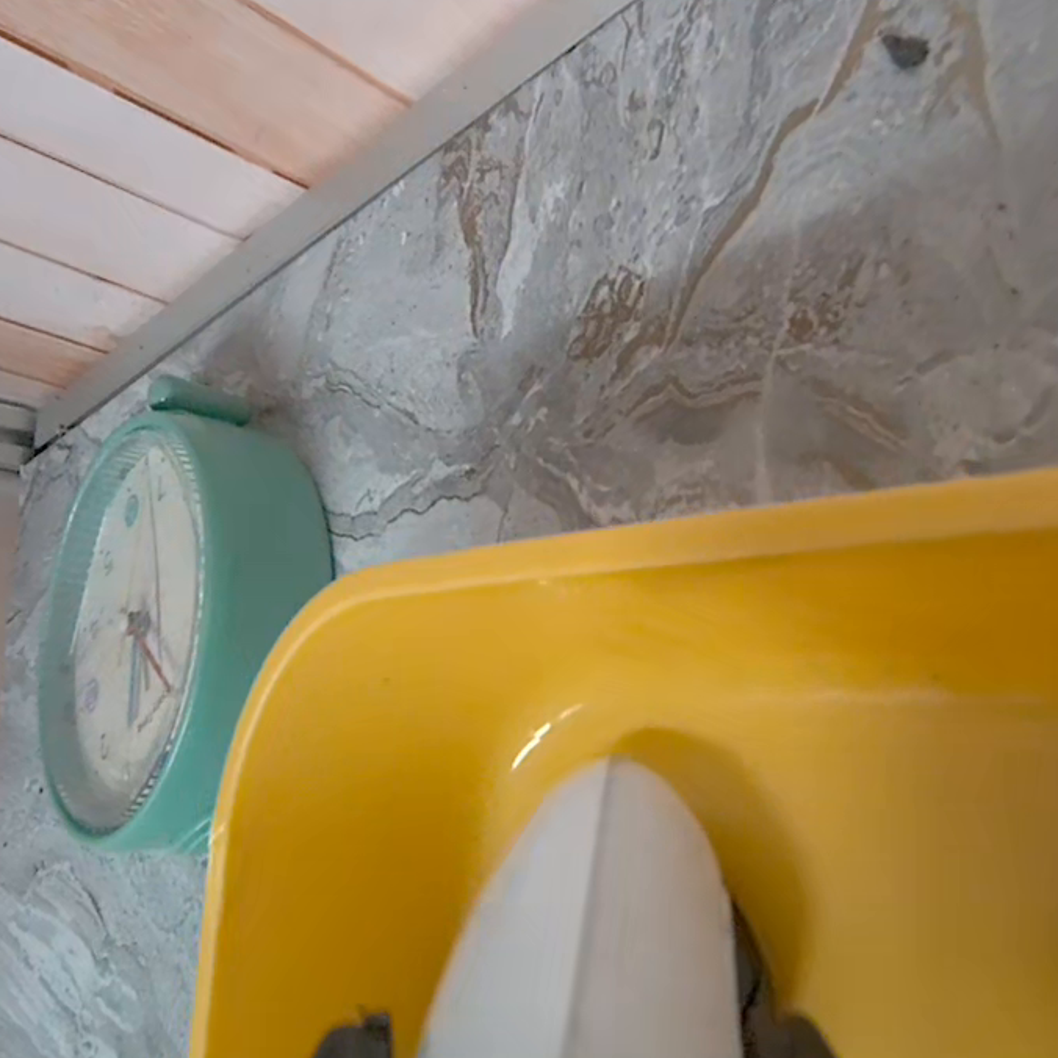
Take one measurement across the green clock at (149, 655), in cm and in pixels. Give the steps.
Actual size: about 12.1 cm
Edge pixels: (72, 822), (252, 432)
Apparent size = sqrt((252 - 72)^2 + (822 - 432)^2) = 430 px
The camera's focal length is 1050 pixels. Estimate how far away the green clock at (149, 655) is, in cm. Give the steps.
Depth = focal length * actual size / apparent size = 1050 * 12.1 / 430 = 29.5 cm
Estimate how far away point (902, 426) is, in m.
0.182
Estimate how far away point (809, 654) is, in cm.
17.0
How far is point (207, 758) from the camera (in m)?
0.273
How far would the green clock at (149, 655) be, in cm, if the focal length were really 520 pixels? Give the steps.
Depth = focal length * actual size / apparent size = 520 * 12.1 / 430 = 14.6 cm
